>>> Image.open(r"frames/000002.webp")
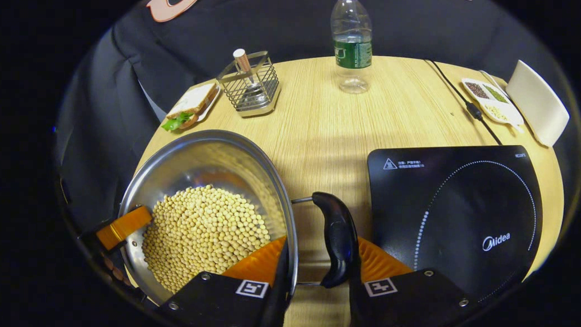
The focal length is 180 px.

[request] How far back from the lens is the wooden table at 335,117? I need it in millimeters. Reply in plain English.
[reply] Along the camera's viewing axis, the wooden table at 335,117 is 258 mm out.
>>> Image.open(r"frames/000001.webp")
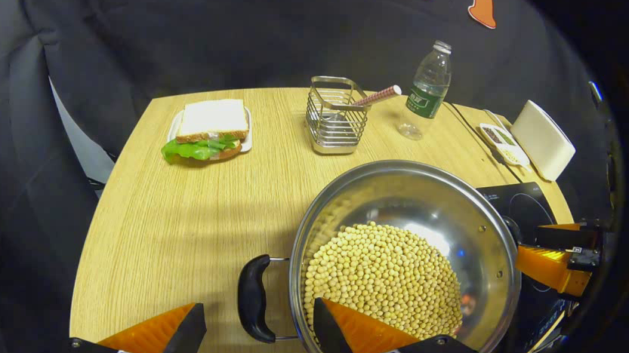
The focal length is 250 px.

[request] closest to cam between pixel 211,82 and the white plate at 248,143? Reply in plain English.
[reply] Measured from the camera, the closer of pixel 211,82 and the white plate at 248,143 is the white plate at 248,143.
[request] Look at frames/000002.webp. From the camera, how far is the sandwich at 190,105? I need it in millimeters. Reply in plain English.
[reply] Looking through the camera, the sandwich at 190,105 is about 328 mm away.
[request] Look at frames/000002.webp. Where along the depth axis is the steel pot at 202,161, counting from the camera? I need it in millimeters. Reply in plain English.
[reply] The steel pot at 202,161 sits 213 mm from the camera.
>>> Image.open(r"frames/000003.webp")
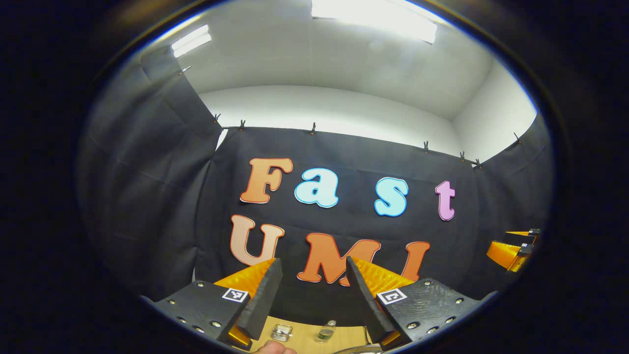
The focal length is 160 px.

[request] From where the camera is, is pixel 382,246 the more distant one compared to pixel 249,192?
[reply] Nope
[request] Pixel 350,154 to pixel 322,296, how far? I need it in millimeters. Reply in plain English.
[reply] A string stretched from pixel 350,154 to pixel 322,296 would measure 729 mm.
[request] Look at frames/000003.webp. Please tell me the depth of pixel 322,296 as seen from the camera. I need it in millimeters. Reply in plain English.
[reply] Seen from the camera, pixel 322,296 lies at a depth of 482 mm.
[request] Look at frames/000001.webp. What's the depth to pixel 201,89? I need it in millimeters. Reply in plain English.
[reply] Along the camera's viewing axis, pixel 201,89 is 552 mm out.
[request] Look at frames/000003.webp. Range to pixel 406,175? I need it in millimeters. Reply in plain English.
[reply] The depth of pixel 406,175 is 637 mm.
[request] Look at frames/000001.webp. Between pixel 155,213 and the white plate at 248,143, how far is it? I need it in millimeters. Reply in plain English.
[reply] Taking depth into account, the white plate at 248,143 and pixel 155,213 are 188 mm apart.
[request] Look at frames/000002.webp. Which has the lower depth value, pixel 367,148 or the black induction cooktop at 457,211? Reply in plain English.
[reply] For pixel 367,148 versus the black induction cooktop at 457,211, closer to the camera is the black induction cooktop at 457,211.
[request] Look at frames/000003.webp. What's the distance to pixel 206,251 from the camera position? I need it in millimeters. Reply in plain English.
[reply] The distance between the lens and pixel 206,251 is 585 mm.
